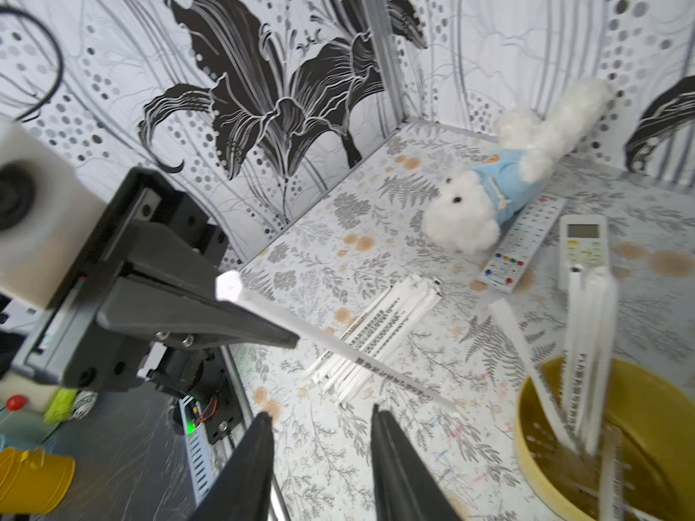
[request] What left-right shift would put the TCP in line with the yellow cup at 653,456?
a) right: 29 centimetres
b) left: 29 centimetres
[reply] a
[request] In the direction the gripper is pointing, how far off is the yellow cup at 653,456?
a) 4 centimetres
b) 6 centimetres
c) 10 centimetres
d) 3 centimetres
[reply] c
